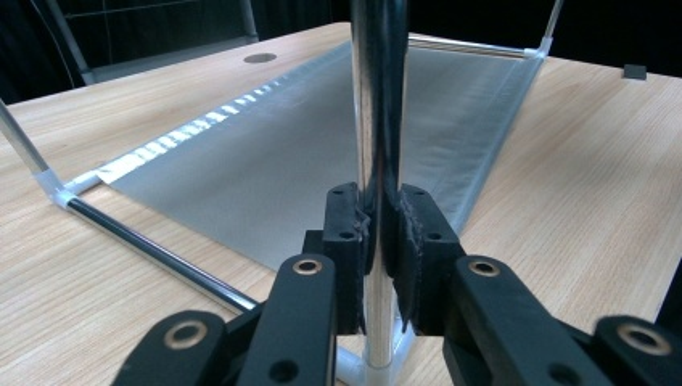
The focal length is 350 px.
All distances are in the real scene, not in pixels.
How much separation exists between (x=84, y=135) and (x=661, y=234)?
0.482 metres

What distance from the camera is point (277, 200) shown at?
247mm

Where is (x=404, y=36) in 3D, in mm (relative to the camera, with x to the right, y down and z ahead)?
(12, -30, 67)

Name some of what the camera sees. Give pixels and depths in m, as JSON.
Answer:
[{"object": "upright corner post", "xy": [377, 95], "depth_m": 0.071}]

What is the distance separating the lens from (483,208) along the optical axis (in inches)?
9.01

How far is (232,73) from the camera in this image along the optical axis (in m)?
0.486

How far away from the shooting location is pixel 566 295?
17.3 cm

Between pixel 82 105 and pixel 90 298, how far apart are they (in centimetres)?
34.3

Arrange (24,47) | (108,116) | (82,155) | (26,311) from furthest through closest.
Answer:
(24,47) > (108,116) > (82,155) > (26,311)

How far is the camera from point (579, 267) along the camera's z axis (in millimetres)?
185

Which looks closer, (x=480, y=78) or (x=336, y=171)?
(x=336, y=171)

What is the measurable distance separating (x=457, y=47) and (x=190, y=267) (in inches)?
19.32

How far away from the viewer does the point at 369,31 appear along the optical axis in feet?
0.214

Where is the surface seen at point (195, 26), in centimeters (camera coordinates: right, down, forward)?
(-70.5, -80.5, 167.2)

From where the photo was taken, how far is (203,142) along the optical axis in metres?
0.322

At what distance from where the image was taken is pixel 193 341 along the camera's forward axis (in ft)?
0.183

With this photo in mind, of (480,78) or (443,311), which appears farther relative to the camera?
(480,78)

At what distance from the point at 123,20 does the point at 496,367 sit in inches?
76.57
